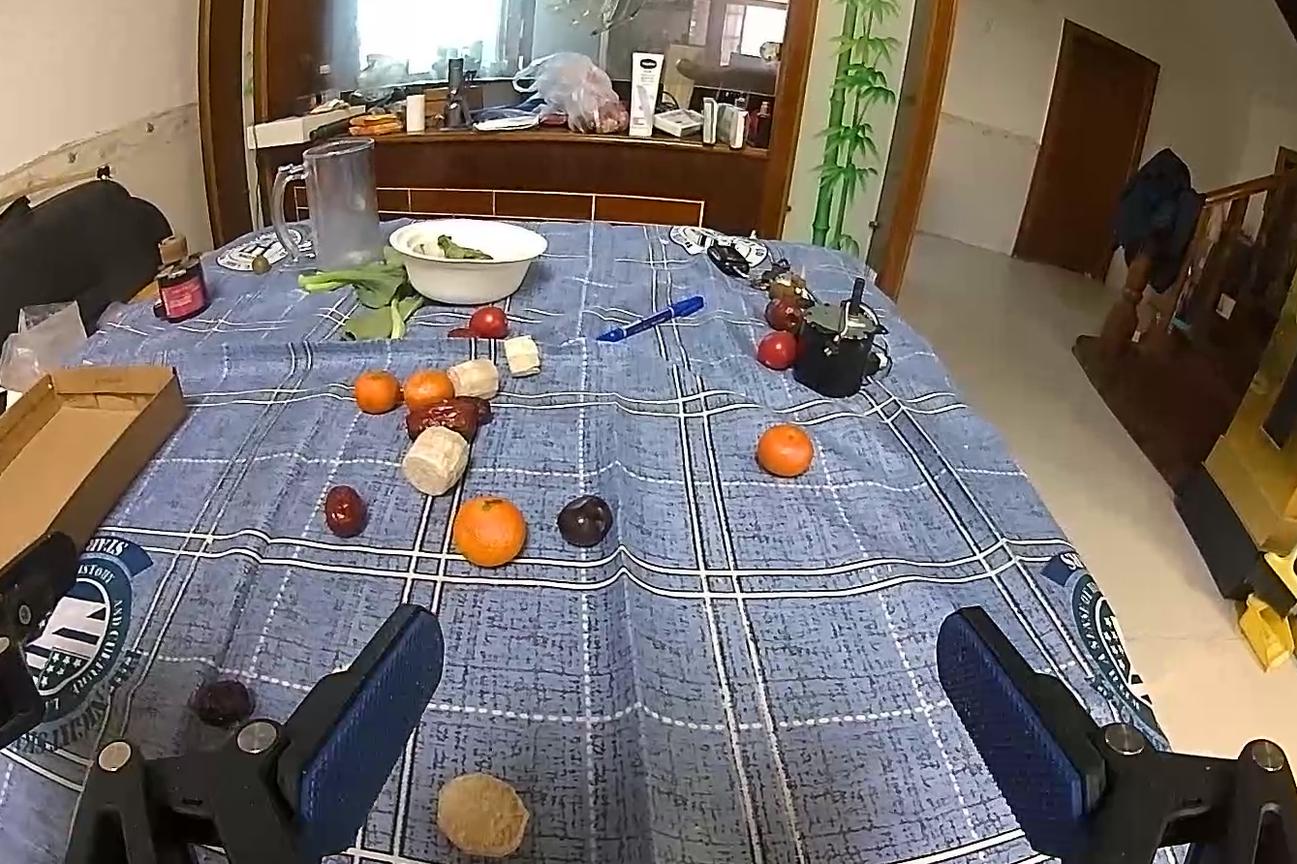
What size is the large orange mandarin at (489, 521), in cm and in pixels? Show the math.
Actual size ≈ 3.5 cm
Edge pixels: (489, 496), (489, 568)
Size in the image = 568 − 496 = 72 px
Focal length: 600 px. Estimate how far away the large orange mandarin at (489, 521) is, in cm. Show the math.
Distance = focal length × actual size / size in the image = 600 × 3.5 / 72 = 29.2 cm
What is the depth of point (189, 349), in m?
0.403
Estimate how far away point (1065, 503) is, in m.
1.645
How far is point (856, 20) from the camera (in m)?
0.928
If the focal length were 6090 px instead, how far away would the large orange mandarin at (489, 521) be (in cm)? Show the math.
Distance = focal length × actual size / size in the image = 6090 × 3.5 / 72 = 296.0 cm
